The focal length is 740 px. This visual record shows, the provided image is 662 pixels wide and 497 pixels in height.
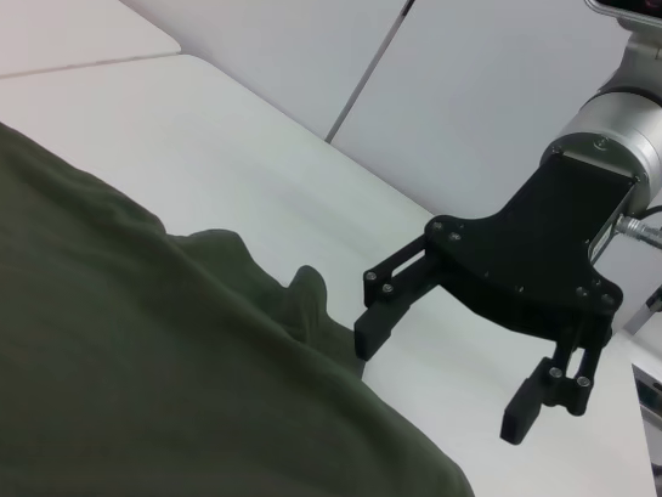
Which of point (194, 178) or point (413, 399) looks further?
point (194, 178)

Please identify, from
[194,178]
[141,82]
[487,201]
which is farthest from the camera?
[487,201]

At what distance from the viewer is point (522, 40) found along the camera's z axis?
2.399 feet

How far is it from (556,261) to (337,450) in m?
0.17

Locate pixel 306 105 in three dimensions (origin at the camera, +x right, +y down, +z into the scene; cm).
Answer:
(-2.7, -16.1, 82.9)

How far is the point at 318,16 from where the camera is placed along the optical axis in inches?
31.25

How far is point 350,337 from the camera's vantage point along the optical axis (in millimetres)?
502

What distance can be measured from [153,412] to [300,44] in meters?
0.55

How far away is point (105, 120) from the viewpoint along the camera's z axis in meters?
0.58

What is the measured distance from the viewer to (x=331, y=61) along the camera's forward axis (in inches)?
31.73

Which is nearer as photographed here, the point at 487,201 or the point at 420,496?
the point at 420,496

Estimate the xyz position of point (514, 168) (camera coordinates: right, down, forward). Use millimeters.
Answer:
(192, -84, 776)

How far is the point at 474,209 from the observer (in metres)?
0.81

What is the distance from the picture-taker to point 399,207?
30.68 inches

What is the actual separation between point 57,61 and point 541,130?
46.1 cm

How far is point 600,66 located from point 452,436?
0.42m

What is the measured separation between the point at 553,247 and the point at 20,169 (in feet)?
1.06

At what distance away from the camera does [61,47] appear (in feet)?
2.13

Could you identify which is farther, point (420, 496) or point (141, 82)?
point (141, 82)

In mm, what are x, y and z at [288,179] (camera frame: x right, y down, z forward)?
(-39, -64, 684)

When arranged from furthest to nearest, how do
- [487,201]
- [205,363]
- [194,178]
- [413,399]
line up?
[487,201] → [194,178] → [413,399] → [205,363]

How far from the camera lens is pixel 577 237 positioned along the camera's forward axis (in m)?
0.32

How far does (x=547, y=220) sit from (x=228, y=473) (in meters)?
0.19
